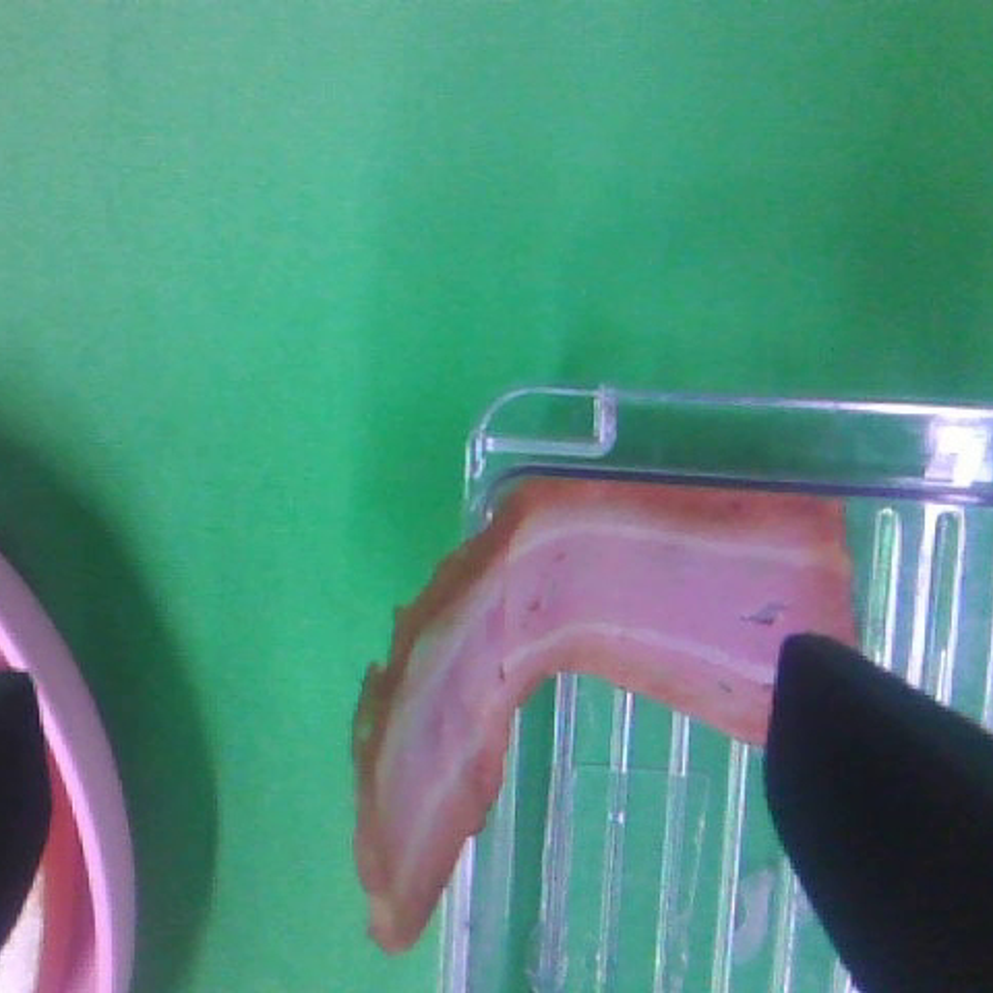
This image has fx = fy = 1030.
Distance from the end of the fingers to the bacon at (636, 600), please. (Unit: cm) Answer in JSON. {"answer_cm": 8.2}
